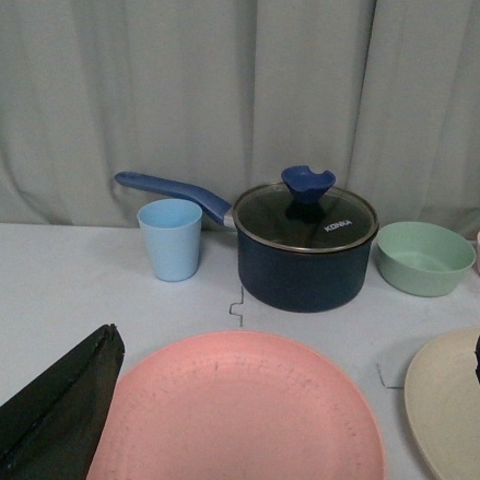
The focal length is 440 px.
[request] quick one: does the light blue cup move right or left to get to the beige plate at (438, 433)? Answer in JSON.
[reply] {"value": "right"}
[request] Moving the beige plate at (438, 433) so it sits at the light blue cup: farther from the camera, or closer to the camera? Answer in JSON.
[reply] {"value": "farther"}
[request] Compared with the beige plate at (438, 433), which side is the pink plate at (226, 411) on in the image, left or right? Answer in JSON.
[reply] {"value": "left"}
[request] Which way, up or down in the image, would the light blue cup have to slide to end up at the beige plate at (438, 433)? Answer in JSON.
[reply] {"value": "down"}
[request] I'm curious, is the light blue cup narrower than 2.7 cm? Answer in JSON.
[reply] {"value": false}
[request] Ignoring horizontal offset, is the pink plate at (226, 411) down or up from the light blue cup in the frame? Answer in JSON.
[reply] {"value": "down"}
